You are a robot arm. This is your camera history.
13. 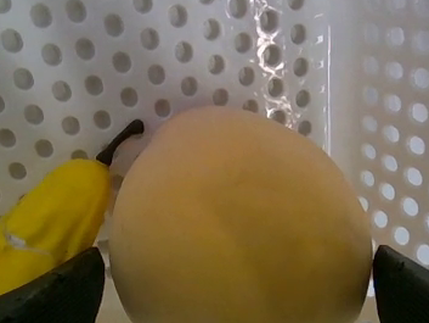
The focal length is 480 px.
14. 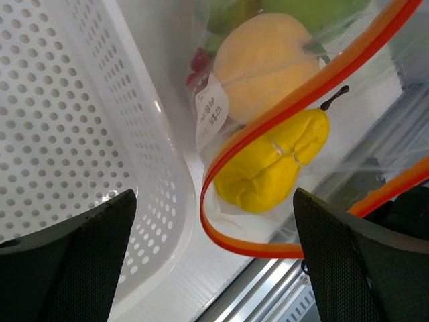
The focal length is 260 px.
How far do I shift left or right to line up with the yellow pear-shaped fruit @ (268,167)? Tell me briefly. 3.6 centimetres to the right.
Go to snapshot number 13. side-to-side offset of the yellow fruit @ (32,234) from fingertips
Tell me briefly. 6.0 centimetres to the left, more or less.
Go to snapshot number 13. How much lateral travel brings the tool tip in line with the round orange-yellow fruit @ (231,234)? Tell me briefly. 0.1 centimetres to the left or so.
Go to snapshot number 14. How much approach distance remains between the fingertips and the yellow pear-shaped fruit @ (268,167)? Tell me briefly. 2.6 centimetres.
